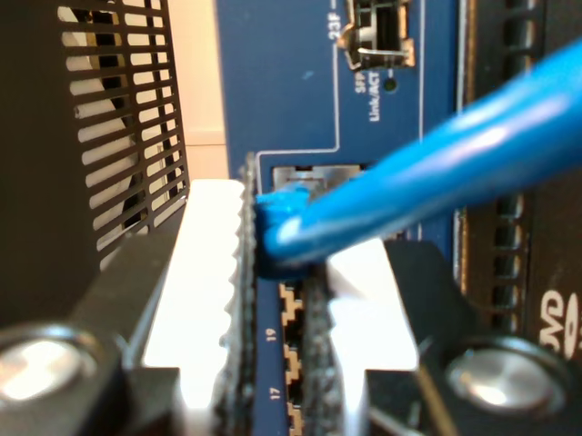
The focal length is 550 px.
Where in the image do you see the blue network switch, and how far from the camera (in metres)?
(272, 82), 0.105 metres

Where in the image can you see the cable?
(410,186)

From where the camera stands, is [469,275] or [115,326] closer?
[115,326]

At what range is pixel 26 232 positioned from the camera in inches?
11.59

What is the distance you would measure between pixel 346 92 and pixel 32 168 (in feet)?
0.80

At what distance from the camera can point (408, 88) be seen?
102mm

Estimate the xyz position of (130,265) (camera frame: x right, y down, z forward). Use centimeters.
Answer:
(-2.5, 0.8, 8.5)

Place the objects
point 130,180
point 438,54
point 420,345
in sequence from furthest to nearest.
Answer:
1. point 130,180
2. point 438,54
3. point 420,345

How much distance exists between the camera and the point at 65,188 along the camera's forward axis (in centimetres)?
32.6

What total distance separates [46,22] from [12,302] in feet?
0.50

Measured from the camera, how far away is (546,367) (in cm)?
6.0

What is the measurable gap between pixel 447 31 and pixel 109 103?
12.68 inches

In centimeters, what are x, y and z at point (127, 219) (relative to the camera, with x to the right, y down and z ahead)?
(-12.4, 0.2, 40.6)

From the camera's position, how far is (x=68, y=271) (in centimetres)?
33.1

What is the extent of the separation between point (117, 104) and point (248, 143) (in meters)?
0.31

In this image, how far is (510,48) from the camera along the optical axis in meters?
0.09

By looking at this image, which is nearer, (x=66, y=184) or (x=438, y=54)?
(x=438, y=54)

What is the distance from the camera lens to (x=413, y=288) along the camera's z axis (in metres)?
0.08

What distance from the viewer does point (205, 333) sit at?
0.231ft
